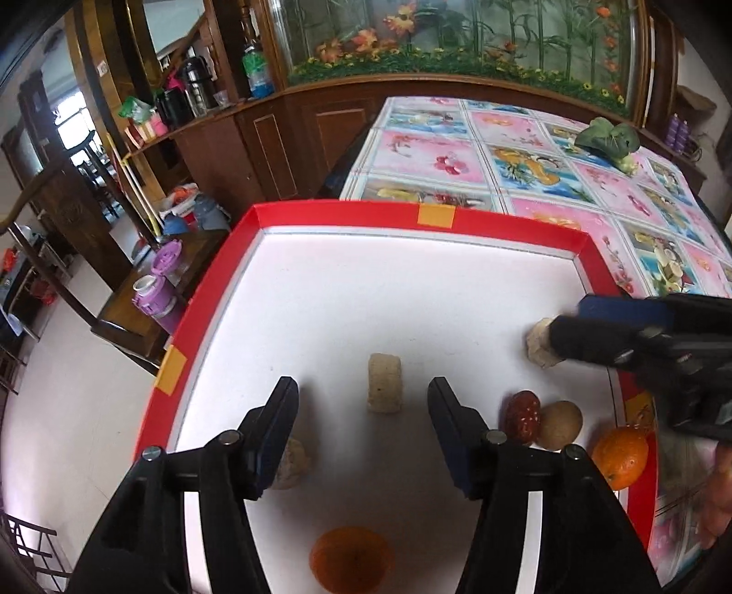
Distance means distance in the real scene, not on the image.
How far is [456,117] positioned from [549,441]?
490mm

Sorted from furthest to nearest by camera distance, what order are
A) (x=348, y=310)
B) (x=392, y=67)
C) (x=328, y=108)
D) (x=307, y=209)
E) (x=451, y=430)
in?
(x=328, y=108) → (x=392, y=67) → (x=307, y=209) → (x=348, y=310) → (x=451, y=430)

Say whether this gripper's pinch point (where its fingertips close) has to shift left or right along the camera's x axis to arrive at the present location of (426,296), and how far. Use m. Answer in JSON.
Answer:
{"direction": "right", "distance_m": 0.038}

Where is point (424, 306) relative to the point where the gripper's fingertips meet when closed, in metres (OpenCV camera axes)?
(0.036, -0.036, 0.030)

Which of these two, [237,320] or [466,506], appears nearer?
[466,506]

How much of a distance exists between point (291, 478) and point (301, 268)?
0.129m

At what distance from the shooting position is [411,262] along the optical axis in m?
0.181

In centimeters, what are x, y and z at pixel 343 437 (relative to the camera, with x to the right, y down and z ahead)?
(-0.9, 5.9, 12.0)

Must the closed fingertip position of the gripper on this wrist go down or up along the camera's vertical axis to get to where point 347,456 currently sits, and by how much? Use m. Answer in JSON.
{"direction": "down", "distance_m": 0.032}

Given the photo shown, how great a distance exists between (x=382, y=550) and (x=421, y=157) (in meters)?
0.346

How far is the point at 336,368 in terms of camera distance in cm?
14.1

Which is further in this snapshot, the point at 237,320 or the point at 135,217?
the point at 135,217

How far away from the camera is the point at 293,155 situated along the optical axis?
1.241 meters

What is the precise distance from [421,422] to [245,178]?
4.762 ft

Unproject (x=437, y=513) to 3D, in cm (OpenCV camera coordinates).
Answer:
(3.2, 8.8, 9.6)

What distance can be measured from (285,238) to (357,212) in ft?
0.193

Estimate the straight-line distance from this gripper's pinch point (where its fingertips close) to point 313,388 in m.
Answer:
0.025

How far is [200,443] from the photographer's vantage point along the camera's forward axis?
0.119m

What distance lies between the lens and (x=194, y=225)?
1291 millimetres

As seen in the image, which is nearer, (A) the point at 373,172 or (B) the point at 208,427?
(B) the point at 208,427

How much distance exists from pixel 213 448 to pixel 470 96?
1319 mm

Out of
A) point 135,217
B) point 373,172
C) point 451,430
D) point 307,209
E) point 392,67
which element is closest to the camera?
point 451,430

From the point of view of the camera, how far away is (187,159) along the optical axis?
1.132 metres

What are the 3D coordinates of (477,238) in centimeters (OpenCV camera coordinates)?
(8.1, -5.0, 18.5)

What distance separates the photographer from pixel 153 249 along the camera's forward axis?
0.749m

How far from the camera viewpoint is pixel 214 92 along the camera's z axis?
1004mm

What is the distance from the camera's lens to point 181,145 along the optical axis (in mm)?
1050
